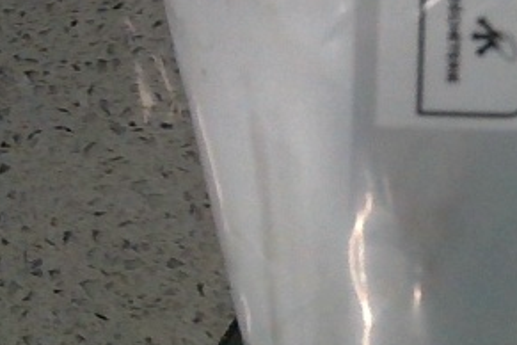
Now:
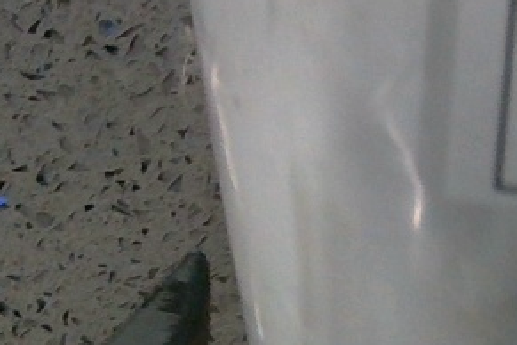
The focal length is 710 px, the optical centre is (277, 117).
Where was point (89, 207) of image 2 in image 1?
out of view
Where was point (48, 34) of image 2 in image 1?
out of view
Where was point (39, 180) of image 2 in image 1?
out of view
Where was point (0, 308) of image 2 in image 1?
out of view
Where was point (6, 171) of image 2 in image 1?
out of view
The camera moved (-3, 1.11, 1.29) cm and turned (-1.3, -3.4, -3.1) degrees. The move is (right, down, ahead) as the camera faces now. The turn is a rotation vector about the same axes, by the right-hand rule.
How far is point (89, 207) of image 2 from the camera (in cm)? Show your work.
In image 1: out of view, so can't triangulate
Estimated depth ≈ 12.4 cm
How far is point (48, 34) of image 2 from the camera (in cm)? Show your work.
In image 1: out of view, so can't triangulate
Estimated depth ≈ 12.0 cm
